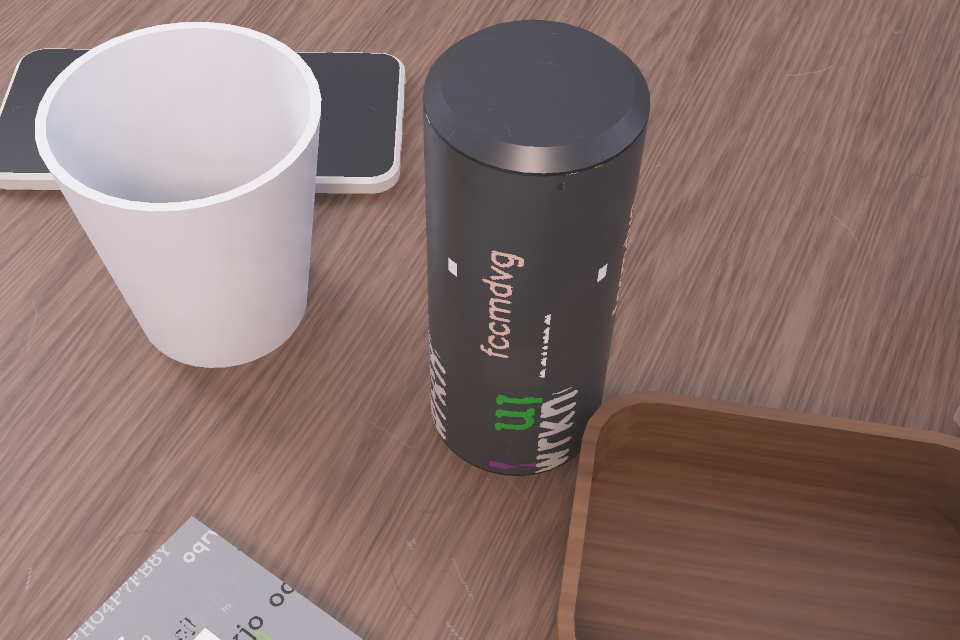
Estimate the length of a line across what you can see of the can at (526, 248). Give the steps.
Physical size: about 5.0 cm
Edge pixels: (427, 248), (626, 248)
Size in the image = 626 - 427 = 199 px
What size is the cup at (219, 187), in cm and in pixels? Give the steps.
Physical size: about 10.4 cm
Edge pixels: (128, 33), (299, 322)
Size in the image = sqrt((299 - 128)^2 + (322 - 33)^2) = 336 px
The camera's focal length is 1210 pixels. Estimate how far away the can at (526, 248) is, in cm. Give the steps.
Distance = focal length * physical size / size in the image = 1210 * 5.0 / 199 = 30.4 cm
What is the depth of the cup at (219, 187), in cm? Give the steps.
Distance = focal length * physical size / size in the image = 1210 * 10.4 / 336 = 37.5 cm
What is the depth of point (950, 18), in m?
0.51
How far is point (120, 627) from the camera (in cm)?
32.4
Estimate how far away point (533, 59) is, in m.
0.28
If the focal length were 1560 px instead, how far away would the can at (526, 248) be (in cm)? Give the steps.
Distance = focal length * physical size / size in the image = 1560 * 5.0 / 199 = 39.2 cm
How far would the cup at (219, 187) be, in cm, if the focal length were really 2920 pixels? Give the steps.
Distance = focal length * physical size / size in the image = 2920 * 10.4 / 336 = 90.4 cm
